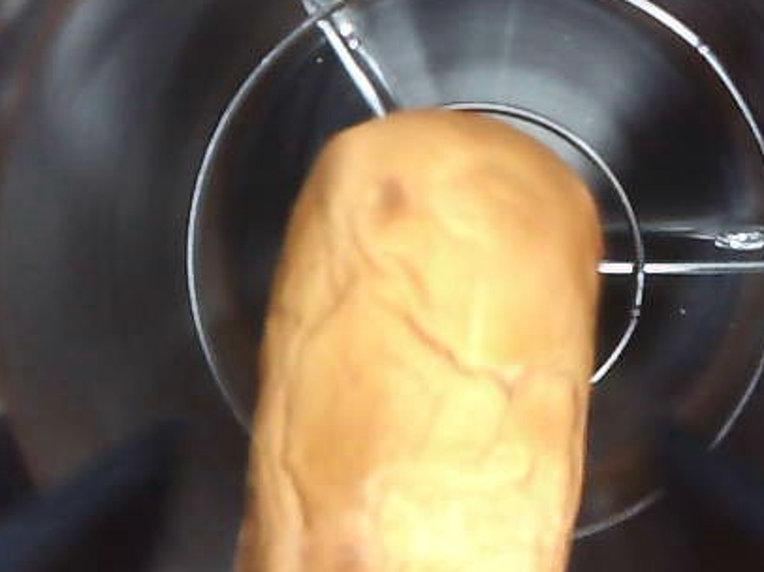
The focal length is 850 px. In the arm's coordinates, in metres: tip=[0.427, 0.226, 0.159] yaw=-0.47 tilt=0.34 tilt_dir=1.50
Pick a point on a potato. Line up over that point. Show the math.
Potato: pixel (428, 416)
Where the gripper would land: (420, 446)
Gap right in the image: about 0.003 m
Gap up in the image: about 0.008 m
Image right, in the arm's axes = (cos(yaw), sin(yaw)) = (cos(-0.47), sin(-0.47)) = (0.892, -0.453)
Image up, in the arm's axes = (-sin(yaw), cos(yaw)) = (0.453, 0.892)
Move = gap right * image right + gap up * image up = 0.003 * (0.892, -0.453) + 0.008 * (0.453, 0.892) = (0.006, 0.006) m
Target = tip + move = (0.427, 0.226) + (0.006, 0.006) = (0.433, 0.232) m
Length of the move = sqrt(0.006^2 + 0.006^2) = 0.008 m
Lined up to begin with (within 0.02 m)? 0.008 < 0.02, so yes
